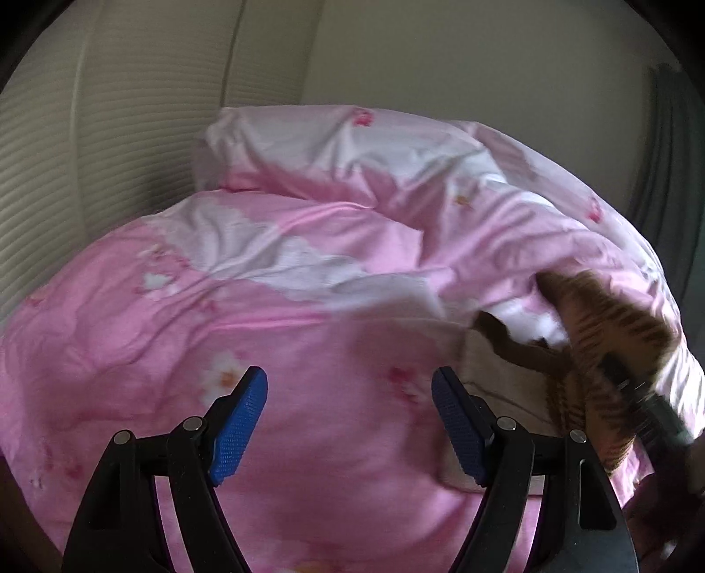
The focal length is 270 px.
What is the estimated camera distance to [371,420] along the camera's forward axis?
0.691 feet

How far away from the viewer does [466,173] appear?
43.3 centimetres

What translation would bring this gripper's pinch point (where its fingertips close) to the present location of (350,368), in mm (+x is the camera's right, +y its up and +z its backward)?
(2, -29, -113)

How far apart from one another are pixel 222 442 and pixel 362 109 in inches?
24.20

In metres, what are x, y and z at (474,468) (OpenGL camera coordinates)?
(0.038, -0.051, -0.063)

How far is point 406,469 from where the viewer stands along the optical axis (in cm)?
18.4

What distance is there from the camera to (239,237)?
394 mm

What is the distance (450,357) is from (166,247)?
1.453 ft

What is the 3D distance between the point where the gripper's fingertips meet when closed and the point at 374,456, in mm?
108

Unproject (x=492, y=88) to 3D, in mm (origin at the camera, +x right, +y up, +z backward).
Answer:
(1084, 1579, -1356)

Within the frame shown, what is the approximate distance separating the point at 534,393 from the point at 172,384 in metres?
0.397

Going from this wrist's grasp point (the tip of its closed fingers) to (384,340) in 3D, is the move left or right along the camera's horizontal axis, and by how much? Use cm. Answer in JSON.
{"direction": "right", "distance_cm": 3.8}

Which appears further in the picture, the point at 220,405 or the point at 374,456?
the point at 374,456

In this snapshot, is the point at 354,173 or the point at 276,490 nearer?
the point at 276,490

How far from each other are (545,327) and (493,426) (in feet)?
1.199

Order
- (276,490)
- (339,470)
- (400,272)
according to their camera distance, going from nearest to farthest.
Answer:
(276,490), (339,470), (400,272)

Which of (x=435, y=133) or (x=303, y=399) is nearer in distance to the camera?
(x=303, y=399)

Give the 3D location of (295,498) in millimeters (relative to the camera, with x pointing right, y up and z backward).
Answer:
(-37, -138, -148)

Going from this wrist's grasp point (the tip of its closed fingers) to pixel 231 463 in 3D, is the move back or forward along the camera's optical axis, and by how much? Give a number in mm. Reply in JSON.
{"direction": "back", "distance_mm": 62}

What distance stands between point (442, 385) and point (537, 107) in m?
2.382

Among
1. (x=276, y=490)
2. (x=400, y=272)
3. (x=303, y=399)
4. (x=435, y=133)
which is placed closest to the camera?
(x=276, y=490)

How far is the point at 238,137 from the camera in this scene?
18.59 inches

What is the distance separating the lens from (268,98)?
4.652 feet

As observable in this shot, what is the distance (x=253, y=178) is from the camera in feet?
1.647

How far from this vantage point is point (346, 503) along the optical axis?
15.2 cm

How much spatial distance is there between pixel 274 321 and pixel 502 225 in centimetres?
40.9

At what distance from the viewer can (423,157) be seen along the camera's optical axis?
48.5cm
